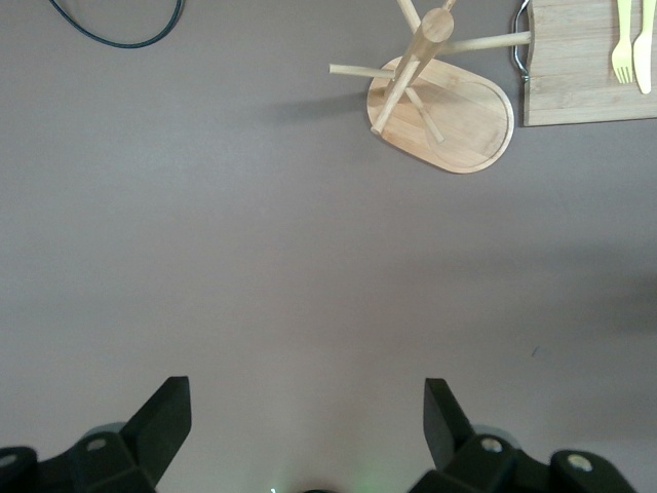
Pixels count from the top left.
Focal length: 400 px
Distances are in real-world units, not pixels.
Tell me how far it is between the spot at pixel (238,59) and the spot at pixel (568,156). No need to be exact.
Approximately 20 inches.

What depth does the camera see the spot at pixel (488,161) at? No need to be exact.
Approximately 23 inches.

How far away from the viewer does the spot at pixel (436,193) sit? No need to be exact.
Approximately 24 inches.

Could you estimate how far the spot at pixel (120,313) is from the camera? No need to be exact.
Approximately 26 inches.

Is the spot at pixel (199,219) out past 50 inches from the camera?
No.

